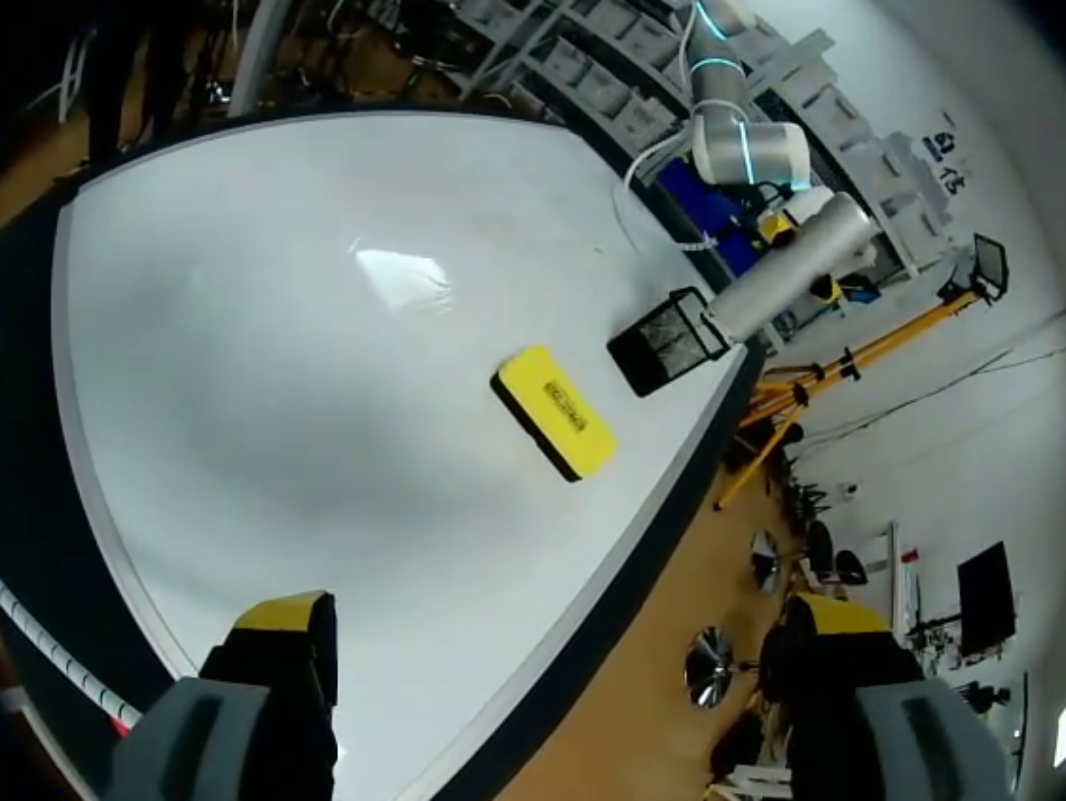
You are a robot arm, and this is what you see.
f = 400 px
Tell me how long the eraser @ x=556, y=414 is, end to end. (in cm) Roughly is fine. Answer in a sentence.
In the real world, the longest dimension of the eraser @ x=556, y=414 is about 11 cm.
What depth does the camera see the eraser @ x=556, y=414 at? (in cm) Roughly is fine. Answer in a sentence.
The eraser @ x=556, y=414 sits 31 cm from the camera.
